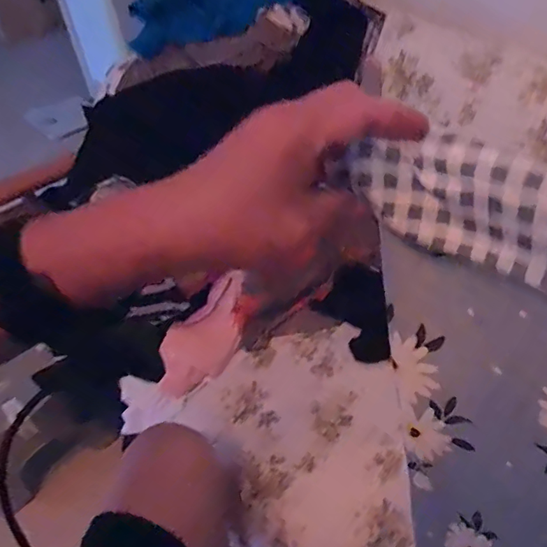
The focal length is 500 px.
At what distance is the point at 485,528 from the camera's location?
41.3cm

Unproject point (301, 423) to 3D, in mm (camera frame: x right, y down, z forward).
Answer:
(48, 246, 808)

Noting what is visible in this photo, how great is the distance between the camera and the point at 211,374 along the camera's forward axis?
868 millimetres

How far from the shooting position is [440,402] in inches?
15.34

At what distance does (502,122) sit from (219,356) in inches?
23.76

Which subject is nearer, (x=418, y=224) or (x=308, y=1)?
(x=418, y=224)

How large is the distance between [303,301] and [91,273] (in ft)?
2.17

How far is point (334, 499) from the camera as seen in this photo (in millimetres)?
731

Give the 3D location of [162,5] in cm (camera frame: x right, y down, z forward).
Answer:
(-17.6, -43.7, 86.9)

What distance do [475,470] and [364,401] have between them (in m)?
0.43

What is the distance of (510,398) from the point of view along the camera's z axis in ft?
1.13

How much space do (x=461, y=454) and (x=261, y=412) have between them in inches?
18.51

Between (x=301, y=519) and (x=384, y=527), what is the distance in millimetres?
122

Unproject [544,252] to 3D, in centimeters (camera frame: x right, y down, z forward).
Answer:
(14.9, -1.2, 25.6)

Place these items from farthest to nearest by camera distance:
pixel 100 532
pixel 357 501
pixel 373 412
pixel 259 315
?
pixel 259 315
pixel 373 412
pixel 357 501
pixel 100 532

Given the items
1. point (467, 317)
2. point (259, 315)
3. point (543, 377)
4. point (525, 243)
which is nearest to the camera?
point (525, 243)

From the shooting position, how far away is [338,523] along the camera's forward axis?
0.71 meters

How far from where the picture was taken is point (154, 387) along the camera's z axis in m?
0.85

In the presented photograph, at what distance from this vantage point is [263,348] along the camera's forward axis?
2.941 feet

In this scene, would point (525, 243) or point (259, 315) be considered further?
point (259, 315)

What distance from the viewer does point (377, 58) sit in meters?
0.87

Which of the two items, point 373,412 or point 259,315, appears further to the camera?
point 259,315

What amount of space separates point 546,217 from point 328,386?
0.65 m
